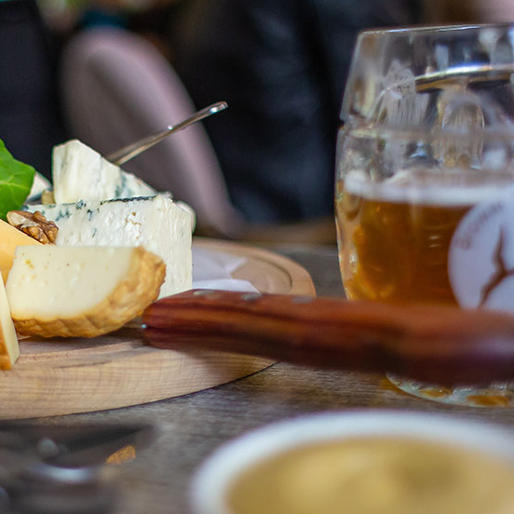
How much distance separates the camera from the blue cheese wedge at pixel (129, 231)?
17.6 inches.
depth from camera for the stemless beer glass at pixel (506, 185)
13.4 inches.
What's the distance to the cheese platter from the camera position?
15.1 inches.
